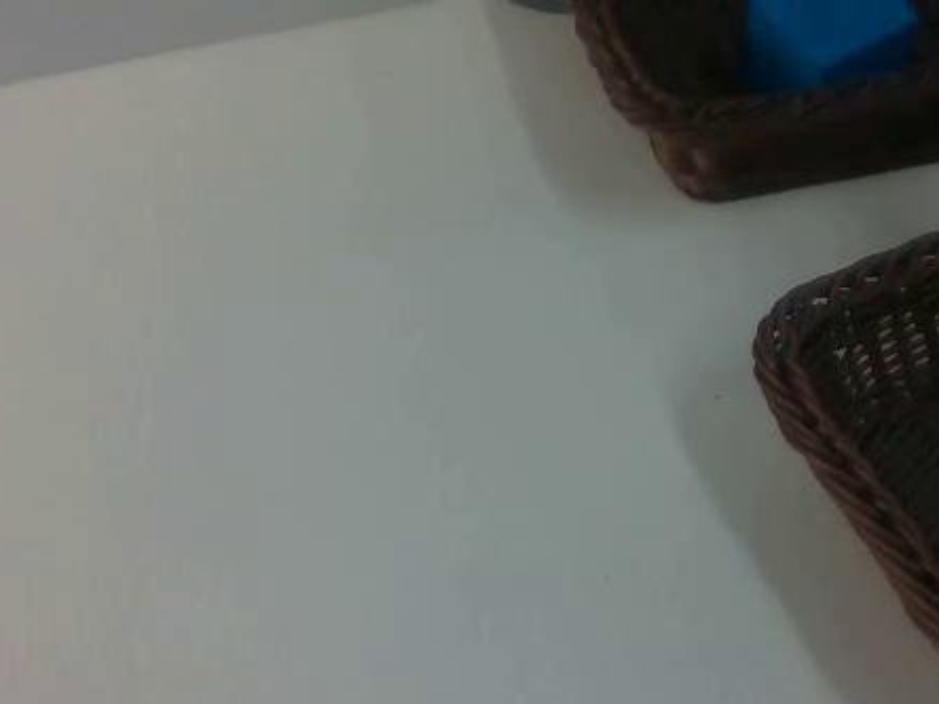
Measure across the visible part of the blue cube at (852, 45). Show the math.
True size: about 6.7 cm
Endpoints: (747, 45), (914, 45)
Size in pixels = 914 - 747 = 167 px
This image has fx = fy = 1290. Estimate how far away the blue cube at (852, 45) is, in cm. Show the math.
Distance from the camera = focal length * true size / size in pixels = 1290 * 6.7 / 167 = 51.8 cm
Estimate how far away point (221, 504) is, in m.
0.487
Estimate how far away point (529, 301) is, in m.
0.537
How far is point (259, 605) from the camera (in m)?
0.464
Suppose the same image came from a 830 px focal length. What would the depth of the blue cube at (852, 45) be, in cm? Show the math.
Distance from the camera = focal length * true size / size in pixels = 830 * 6.7 / 167 = 33.3 cm
